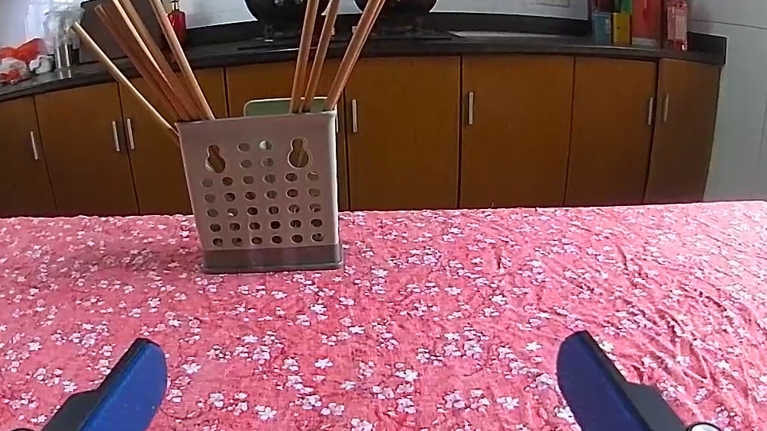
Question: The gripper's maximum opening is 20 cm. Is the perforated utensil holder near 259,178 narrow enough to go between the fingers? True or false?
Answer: True.

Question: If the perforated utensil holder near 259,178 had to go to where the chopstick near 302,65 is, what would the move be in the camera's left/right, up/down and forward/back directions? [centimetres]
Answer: Right: 4.1 cm, up: 8.0 cm, back: 5.1 cm.

